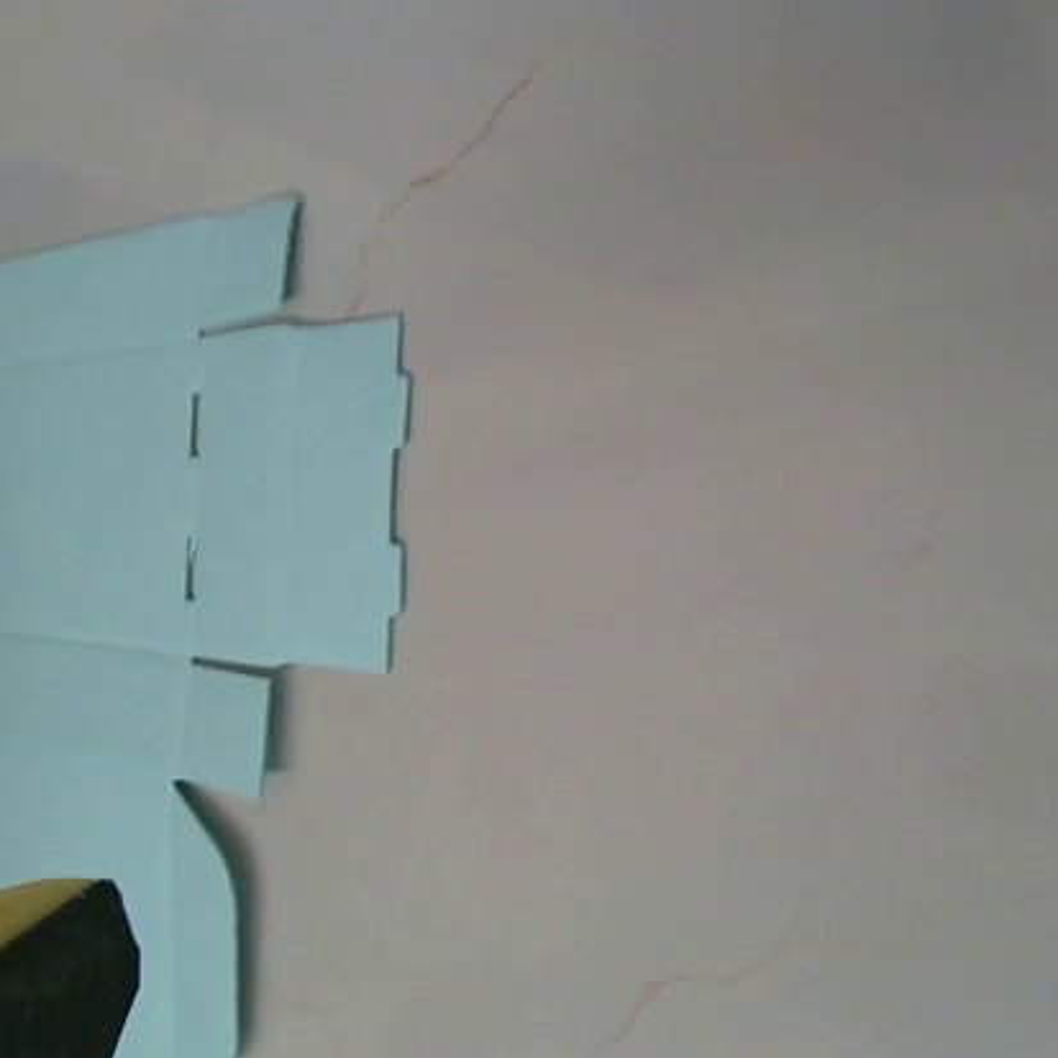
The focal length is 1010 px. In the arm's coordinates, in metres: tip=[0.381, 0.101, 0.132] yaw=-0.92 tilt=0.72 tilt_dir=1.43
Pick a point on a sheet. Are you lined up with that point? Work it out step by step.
Sheet: pixel (129, 508)
Where the gripper would land, going straight down: (944, 757)
Error right in the image ≈ -0.267 m
Error up in the image ≈ 0.059 m
Image right, in the arm's axes = (cos(yaw), sin(yaw)) = (cos(-0.92), sin(-0.92)) = (0.606, -0.796)
Image up, in the arm's axes = (-sin(yaw), cos(yaw)) = (0.796, 0.606)
Move = error right × image right + error up × image up = -0.267 × (0.606, -0.796) + 0.059 × (0.796, 0.606) = (-0.115, 0.248) m
Goal = tip + move = (0.381, 0.101) + (-0.115, 0.248) = (0.266, 0.349) m
Distance to move = √((-0.115)² + 0.248²) = 0.273 m
Lined up (within 0.02 m)? 0.273 ≥ 0.02, so no
